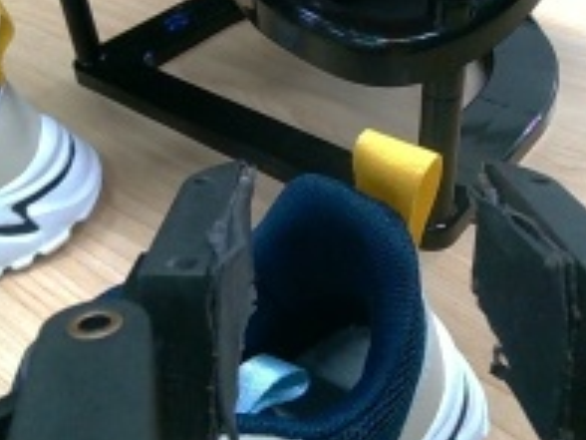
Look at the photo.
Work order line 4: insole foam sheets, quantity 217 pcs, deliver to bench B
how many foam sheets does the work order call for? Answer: It calls for 217 pcs.
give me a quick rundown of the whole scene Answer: A sneaker with a dark blue lining and a yellow loop at its heel is in front of the camera, with a black gripper jaw on either side. Part of another white-soled shoe shows at the left edge. A glossy black frame stands behind on a light wood-look surface.
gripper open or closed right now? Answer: The gripper is open, with a clear gap between its two jaws.
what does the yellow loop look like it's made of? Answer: It looks like a strip of fabric webbing or ribbon.
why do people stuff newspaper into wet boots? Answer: The paper soaks up moisture, so the boots dry faster and keep their shape.
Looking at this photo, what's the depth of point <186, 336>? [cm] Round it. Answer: 8cm
